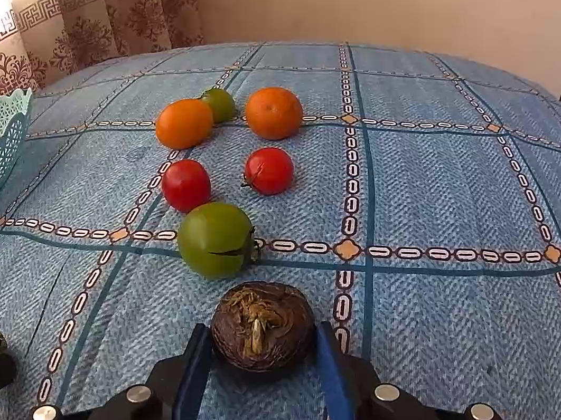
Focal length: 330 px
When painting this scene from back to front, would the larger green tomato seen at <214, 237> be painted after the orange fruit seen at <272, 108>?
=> Yes
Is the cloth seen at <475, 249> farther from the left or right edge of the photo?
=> Left
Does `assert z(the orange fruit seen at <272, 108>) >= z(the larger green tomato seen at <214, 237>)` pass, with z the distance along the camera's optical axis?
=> Yes
